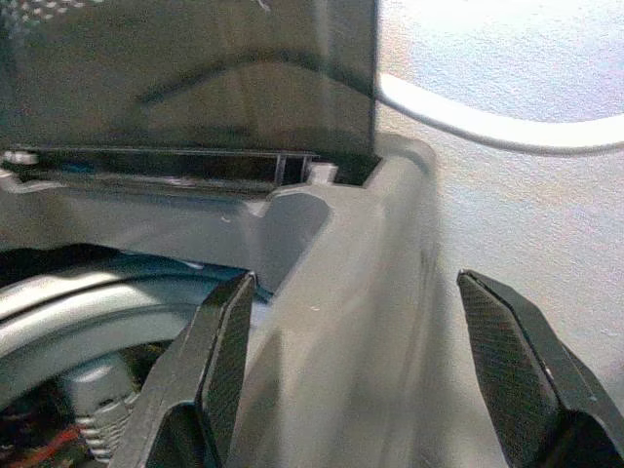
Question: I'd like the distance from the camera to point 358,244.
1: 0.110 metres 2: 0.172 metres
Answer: 2

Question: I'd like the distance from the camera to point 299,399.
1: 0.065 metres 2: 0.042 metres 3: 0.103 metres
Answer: 3

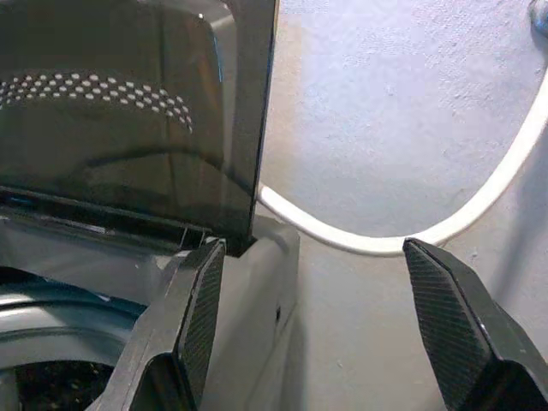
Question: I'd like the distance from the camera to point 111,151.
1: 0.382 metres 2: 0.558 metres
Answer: 1

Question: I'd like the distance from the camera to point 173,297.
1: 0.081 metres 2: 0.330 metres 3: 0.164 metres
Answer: 1

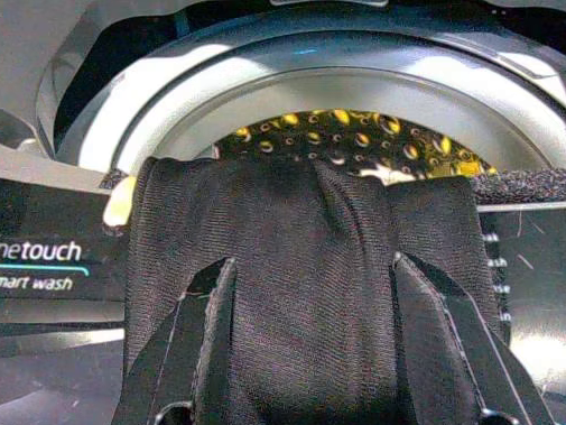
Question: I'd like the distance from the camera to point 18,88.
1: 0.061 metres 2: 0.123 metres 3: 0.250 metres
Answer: 3

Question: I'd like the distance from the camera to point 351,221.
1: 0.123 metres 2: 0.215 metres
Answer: 1

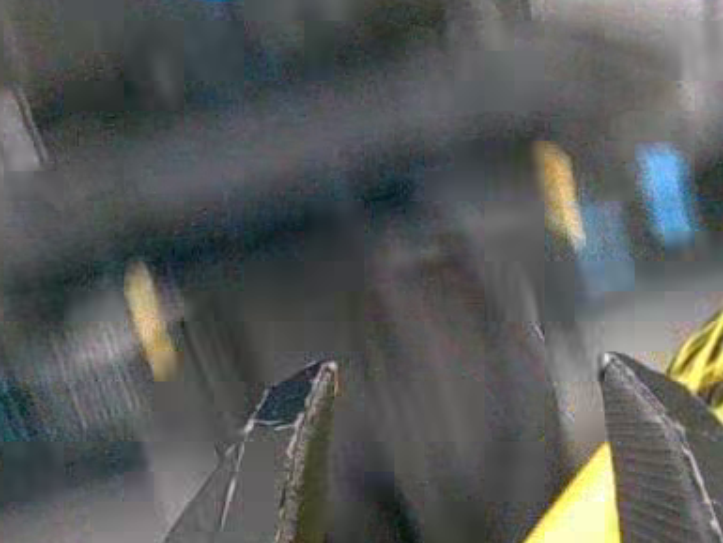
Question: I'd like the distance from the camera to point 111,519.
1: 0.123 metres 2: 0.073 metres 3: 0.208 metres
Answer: 3

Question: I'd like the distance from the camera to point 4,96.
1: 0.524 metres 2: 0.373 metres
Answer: 1

